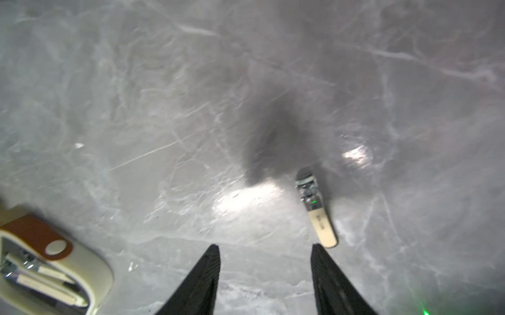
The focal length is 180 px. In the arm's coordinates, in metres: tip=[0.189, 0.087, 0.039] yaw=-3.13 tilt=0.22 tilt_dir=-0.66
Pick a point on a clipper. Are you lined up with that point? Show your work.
Clipper: at (316, 213)
Spot straight below the gripper: (266, 212)
Offset right in the picture ≈ 0.034 m
Offset up in the picture ≈ 0.005 m
Picture right, in the arm's axes = (cos(yaw), sin(yaw)) = (cos(-3.13), sin(-3.13)) = (-1.000, -0.012)
Picture up, in the arm's axes = (-sin(yaw), cos(yaw)) = (0.012, -1.000)
Move = offset right × picture right + offset up × picture up = 0.034 × (-1.000, -0.012) + 0.005 × (0.012, -1.000) = (-0.034, -0.005) m
Target = tip + move = (0.189, 0.087) + (-0.034, -0.005) = (0.155, 0.082) m
Length of the move = √((-0.034)² + (-0.005)²) = 0.034 m
Lined up (within 0.02 m)? 0.034 ≥ 0.02, so no
